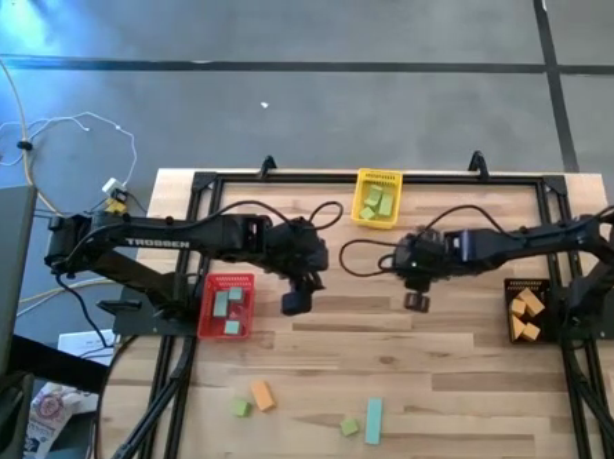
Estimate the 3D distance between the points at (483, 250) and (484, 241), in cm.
1.6
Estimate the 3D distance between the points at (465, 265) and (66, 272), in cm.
64.7
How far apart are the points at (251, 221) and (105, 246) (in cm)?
22.3
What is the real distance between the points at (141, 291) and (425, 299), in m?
0.562
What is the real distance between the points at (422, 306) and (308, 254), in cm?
26.1
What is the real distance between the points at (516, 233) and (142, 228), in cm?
60.0
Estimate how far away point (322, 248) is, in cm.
81.7
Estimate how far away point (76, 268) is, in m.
0.678
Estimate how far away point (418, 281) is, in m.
0.923
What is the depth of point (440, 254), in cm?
79.7
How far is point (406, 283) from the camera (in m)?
0.928
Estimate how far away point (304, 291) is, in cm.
82.9
